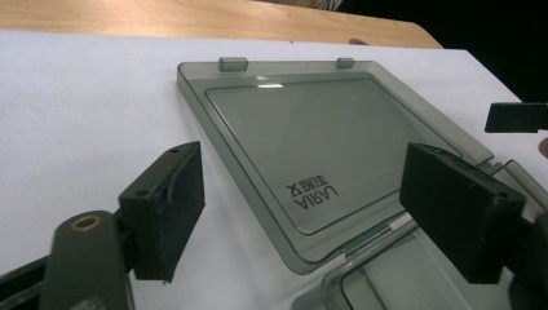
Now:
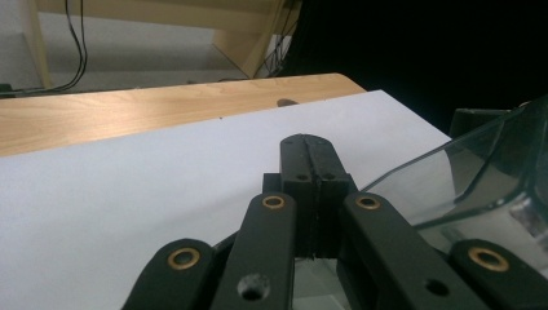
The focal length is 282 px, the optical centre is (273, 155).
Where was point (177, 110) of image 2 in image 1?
[237, 26]
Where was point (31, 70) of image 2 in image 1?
out of view
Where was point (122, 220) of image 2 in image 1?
[172, 138]
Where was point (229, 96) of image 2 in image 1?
[295, 22]
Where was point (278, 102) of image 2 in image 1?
[350, 41]
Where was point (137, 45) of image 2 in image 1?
out of view
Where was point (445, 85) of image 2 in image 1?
[527, 62]
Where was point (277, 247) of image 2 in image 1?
on the gripper
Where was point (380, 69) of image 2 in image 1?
[450, 32]
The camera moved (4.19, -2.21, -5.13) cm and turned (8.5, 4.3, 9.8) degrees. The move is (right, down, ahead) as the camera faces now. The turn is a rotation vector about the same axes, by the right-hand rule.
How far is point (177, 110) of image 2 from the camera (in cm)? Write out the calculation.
In image 1: (237, 26)
Lens distortion: small
Without the rotation = (237, 26) rotated by (-8.5, -4.3, -9.8) degrees = (201, 81)
Parallax in y = 81 - 110 = -29 px
Pixels from centre = 81 - 155 = -74 px
Depth = (focal length · move down - pixels from centre · move ahead) / parallax = (282 · (-2.21) - (-74) · (-5.13)) / (-29) = (-623.22 - 379.62) / (-29) = -1002.84 / (-29) = 34.6 cm
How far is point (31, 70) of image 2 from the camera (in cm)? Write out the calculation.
In image 1: out of view, so can't triangulate
Estimated depth ≈ 134.0 cm
